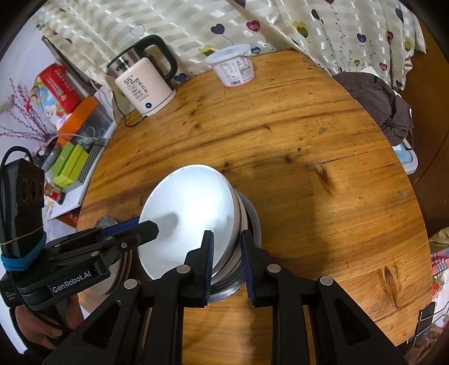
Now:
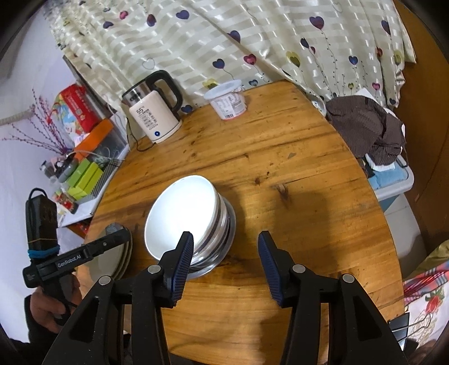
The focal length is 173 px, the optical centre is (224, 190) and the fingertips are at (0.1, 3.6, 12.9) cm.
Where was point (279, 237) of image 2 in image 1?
[325, 229]
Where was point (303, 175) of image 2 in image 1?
[340, 154]
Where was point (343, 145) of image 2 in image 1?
[373, 124]
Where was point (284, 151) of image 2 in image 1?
[312, 125]
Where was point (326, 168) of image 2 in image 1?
[363, 148]
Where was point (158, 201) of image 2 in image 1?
[157, 190]
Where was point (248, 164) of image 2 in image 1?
[271, 137]
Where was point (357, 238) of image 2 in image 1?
[399, 229]
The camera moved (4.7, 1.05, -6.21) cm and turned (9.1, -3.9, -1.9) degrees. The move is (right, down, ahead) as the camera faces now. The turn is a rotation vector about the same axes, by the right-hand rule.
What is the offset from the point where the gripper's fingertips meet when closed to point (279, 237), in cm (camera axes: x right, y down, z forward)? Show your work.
Same point in image 1: (325, 229)
Lens distortion: too large to triangulate
Estimated depth ~ 20.4 cm
Right of the camera ~ 6.9 cm
Down from the camera ~ 5.9 cm
Offset = (right, down, depth) - fingertips = (6.9, 5.9, 20.4) - (0.1, 3.6, 12.9) = (6.8, 2.3, 7.5) cm
If I closed now, would that point be between the fingertips? no
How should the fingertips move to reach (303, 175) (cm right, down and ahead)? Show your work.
Same point in image 1: (340, 154)
Lens distortion: too large to triangulate
Estimated depth ~ 24.4 cm
Right of the camera ~ 12.2 cm
Down from the camera ~ -2.4 cm
Offset = (right, down, depth) - fingertips = (12.2, -2.4, 24.4) - (0.1, 3.6, 12.9) = (12.1, -6.0, 11.5) cm
If I closed now, would that point be between the fingertips? no
